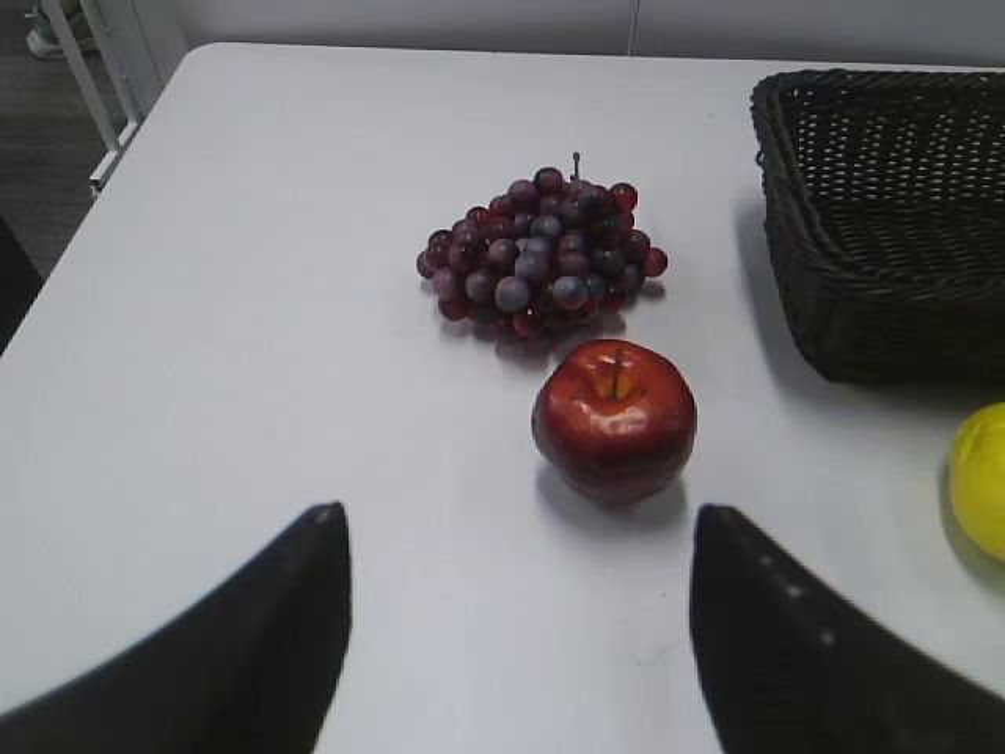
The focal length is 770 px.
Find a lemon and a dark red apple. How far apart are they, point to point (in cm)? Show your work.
Lemon: pixel (980, 476), depth: about 33.4 cm
Dark red apple: pixel (614, 418), depth: about 31.5 cm
Difference in the image plane: about 16.1 cm
Depth difference = 33.4 - 31.5 = 1.9 cm
Straight-line distance = sqrt(difference in the image plane^2 + depth difference^2) = sqrt(16.1^2 + 1.9^2) = 16.2 cm
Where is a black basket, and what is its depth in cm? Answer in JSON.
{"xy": [817, 252], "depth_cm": 35.5}
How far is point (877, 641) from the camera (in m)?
0.080
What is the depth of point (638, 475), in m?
0.320
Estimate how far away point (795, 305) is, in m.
0.418
